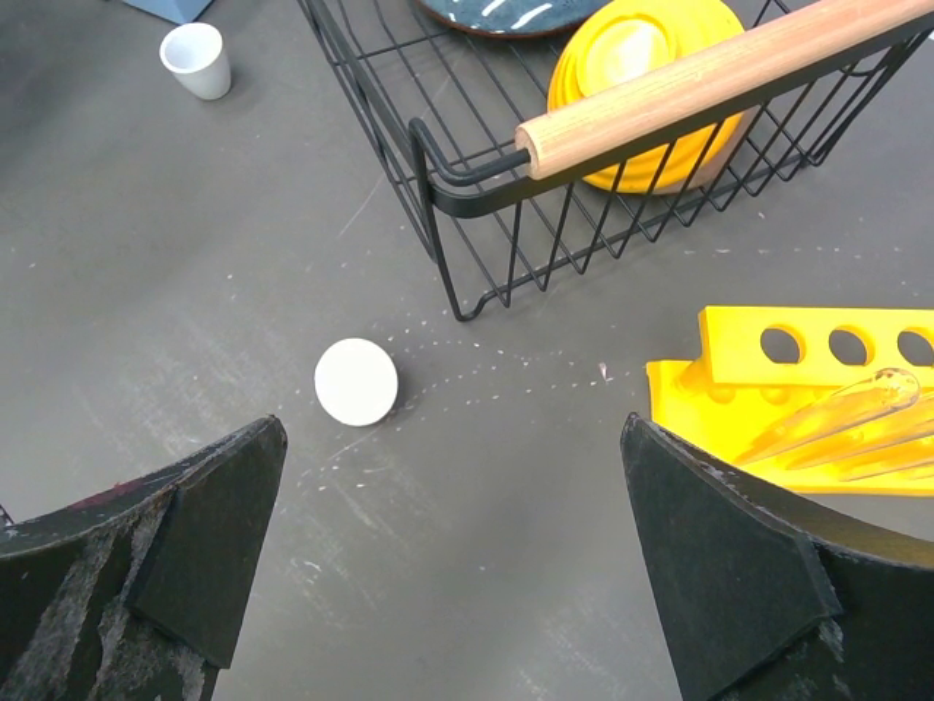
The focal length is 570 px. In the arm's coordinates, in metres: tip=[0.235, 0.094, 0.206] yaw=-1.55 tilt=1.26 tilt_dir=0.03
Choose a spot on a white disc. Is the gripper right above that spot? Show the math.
White disc: pixel (355, 373)
Going straight down, the gripper lands at: (459, 517)
Offset right in the picture ≈ -0.063 m
Offset up in the picture ≈ 0.081 m
Picture right, in the arm's axes = (cos(yaw), sin(yaw)) = (cos(-1.55), sin(-1.55)) = (0.021, -1.000)
Picture up, in the arm's axes = (-sin(yaw), cos(yaw)) = (1.000, 0.021)
Move = offset right · picture right + offset up · picture up = -0.063 · (0.021, -1.000) + 0.081 · (1.000, 0.021) = (0.080, 0.065) m
New position = tip + move = (0.235, 0.094) + (0.080, 0.065) = (0.315, 0.159) m
Distance to move = √(0.080² + 0.065²) = 0.103 m
Lined up (within 0.02 m)? 0.103 ≥ 0.02, so no
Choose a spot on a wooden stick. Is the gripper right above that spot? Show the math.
Wooden stick: pixel (623, 113)
Going straight down, the gripper lands at: (459, 517)
Offset right in the picture ≈ 0.053 m
Offset up in the picture ≈ 0.103 m
Picture right, in the arm's axes = (cos(yaw), sin(yaw)) = (cos(-1.55), sin(-1.55)) = (0.021, -1.000)
Picture up, in the arm's axes = (-sin(yaw), cos(yaw)) = (1.000, 0.021)
Move = offset right · picture right + offset up · picture up = 0.053 · (0.021, -1.000) + 0.103 · (1.000, 0.021) = (0.104, -0.051) m
New position = tip + move = (0.235, 0.094) + (0.104, -0.051) = (0.339, 0.043) m
Distance to move = √(0.104² + (-0.051)²) = 0.116 m
Lined up (within 0.02 m)? 0.116 ≥ 0.02, so no
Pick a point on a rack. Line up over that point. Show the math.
Rack: pixel (390, 64)
Going straight down, the gripper lands at: (459, 517)
Offset right in the picture ≈ -0.058 m
Offset up in the picture ≈ 0.341 m
Picture right, in the arm's axes = (cos(yaw), sin(yaw)) = (cos(-1.55), sin(-1.55)) = (0.021, -1.000)
Picture up, in the arm's axes = (-sin(yaw), cos(yaw)) = (1.000, 0.021)
Move = offset right · picture right + offset up · picture up = -0.058 · (0.021, -1.000) + 0.341 · (1.000, 0.021) = (0.340, 0.065) m
New position = tip + move = (0.235, 0.094) + (0.340, 0.065) = (0.575, 0.159) m
Distance to move = √(0.340² + 0.065²) = 0.346 m
Lined up already (within 0.02 m)? 0.346 ≥ 0.02, so no
